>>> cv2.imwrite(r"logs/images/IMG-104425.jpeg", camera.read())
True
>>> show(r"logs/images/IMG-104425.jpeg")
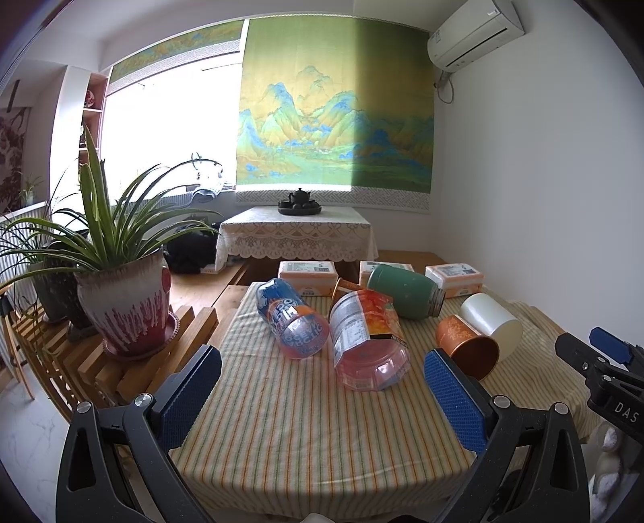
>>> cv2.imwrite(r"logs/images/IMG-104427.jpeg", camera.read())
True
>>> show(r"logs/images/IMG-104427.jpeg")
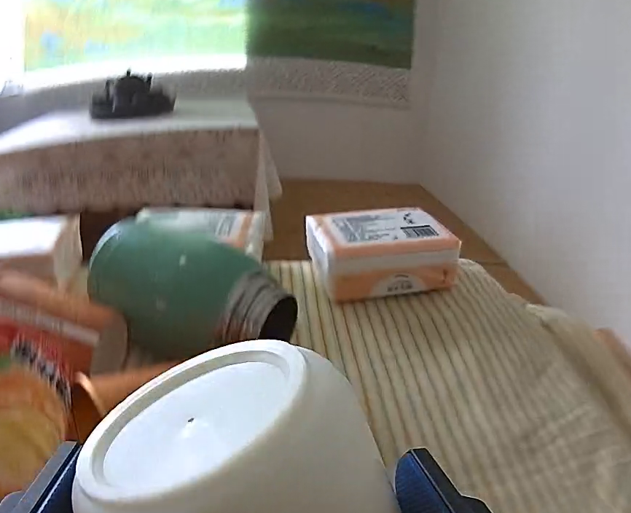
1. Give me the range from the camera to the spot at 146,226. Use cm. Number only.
27.5
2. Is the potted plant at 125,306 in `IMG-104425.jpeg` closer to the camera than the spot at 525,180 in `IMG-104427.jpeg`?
Yes
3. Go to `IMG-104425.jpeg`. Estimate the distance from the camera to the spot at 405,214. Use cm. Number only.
180.3
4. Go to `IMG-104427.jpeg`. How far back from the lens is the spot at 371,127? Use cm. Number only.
172.5
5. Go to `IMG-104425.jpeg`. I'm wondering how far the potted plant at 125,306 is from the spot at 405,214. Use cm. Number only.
186.6
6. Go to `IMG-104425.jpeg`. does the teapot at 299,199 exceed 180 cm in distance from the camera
No
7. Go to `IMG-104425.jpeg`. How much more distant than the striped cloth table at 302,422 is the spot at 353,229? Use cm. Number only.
90.6
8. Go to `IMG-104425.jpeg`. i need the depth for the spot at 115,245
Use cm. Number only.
25.3
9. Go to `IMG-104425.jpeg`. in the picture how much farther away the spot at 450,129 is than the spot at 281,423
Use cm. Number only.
123.0
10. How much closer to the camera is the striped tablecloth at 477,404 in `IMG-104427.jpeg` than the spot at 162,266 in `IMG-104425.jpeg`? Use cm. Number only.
4.7
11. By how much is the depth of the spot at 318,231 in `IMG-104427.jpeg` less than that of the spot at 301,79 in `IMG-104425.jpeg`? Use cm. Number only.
101.7
